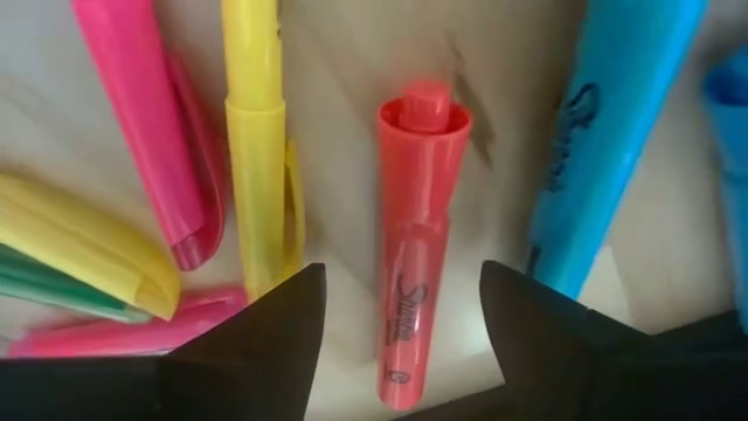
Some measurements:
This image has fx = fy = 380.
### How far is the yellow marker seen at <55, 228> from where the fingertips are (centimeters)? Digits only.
9.0

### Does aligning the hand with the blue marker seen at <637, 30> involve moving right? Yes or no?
Yes

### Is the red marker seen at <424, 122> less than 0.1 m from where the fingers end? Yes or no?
Yes

